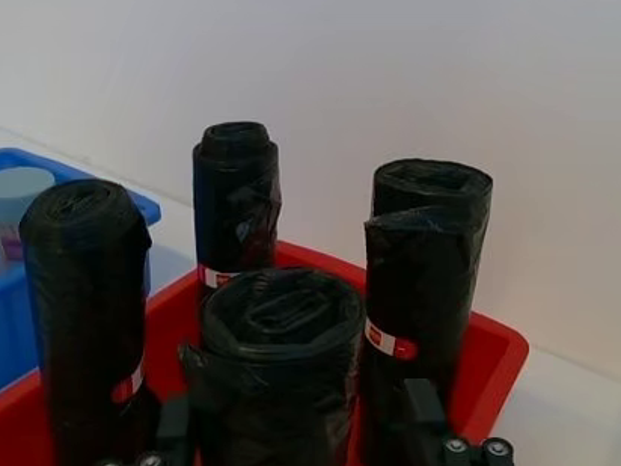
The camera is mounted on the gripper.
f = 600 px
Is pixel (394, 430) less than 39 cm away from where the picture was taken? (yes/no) Yes
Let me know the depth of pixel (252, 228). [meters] 0.274 m, roughly.
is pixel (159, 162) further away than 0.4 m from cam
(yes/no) Yes
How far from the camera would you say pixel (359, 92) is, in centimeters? About 40.9 cm from the camera.
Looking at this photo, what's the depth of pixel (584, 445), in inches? Roughly 13.3 in.
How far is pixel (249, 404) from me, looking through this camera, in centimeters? Depth: 14.7 cm.
